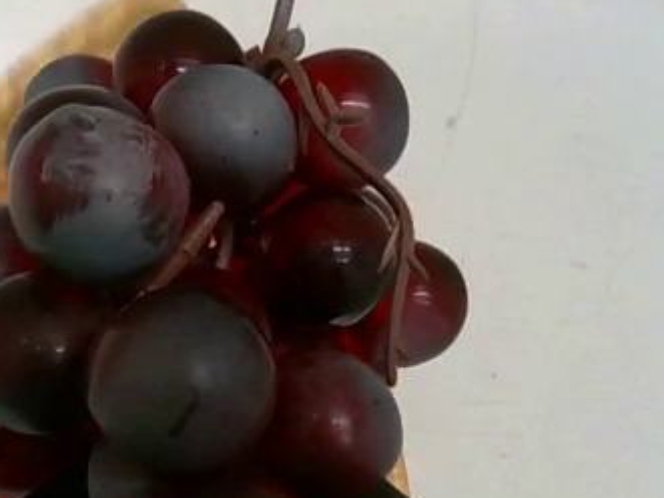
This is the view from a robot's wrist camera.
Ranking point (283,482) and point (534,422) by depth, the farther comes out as point (534,422).
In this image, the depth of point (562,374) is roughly 373 mm.
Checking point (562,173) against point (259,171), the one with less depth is point (259,171).
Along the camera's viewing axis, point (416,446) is 327 mm out.
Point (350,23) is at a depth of 324 mm.
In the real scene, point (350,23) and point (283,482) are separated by 255 mm, point to point.
